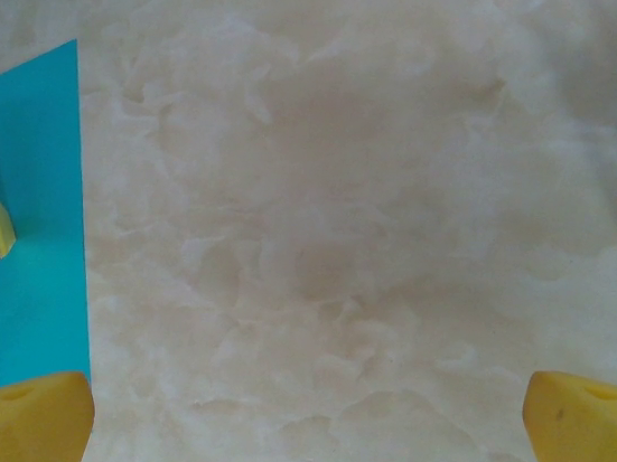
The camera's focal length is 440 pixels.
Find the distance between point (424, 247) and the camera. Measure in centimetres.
about 14.9 cm
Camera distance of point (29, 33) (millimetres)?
about 243 mm
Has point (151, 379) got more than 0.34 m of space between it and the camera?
no
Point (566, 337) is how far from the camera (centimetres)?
about 13.0 cm
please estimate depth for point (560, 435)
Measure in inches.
about 3.3 in
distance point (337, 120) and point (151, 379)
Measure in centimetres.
about 13.1 cm
